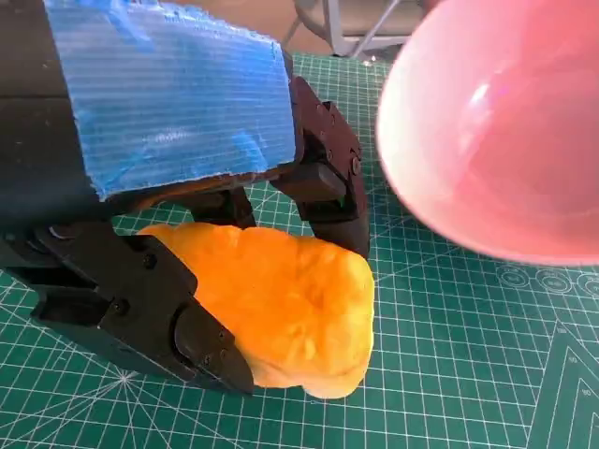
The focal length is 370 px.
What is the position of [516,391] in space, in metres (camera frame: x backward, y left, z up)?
(-0.183, -0.110, -0.083)

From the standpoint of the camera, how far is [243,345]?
10.8 cm

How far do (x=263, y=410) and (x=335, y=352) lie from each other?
0.080 meters

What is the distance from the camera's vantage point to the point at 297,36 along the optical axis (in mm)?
1440

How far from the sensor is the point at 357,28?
98.6 centimetres

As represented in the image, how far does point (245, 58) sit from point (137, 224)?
187 mm

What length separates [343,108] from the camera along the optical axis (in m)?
0.325

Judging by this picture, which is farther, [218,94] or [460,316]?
[460,316]

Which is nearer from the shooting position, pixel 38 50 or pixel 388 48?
pixel 38 50

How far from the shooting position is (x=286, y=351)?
0.108 metres

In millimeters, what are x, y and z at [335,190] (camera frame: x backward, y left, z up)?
(-114, -12, 11)

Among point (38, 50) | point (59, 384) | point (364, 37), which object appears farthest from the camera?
point (364, 37)

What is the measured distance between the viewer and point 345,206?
0.125 metres

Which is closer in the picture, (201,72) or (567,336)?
(201,72)

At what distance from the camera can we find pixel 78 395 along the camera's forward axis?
165mm

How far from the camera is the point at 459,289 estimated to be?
218 mm

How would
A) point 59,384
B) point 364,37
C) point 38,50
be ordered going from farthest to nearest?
point 364,37
point 59,384
point 38,50

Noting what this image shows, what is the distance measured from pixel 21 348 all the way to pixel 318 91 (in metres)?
0.289

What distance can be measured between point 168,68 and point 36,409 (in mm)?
175

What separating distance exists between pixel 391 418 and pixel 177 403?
99 millimetres

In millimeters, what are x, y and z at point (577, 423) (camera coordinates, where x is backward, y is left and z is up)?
(-176, -134, -95)

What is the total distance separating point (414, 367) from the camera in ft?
0.613

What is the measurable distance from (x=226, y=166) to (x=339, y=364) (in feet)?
0.234
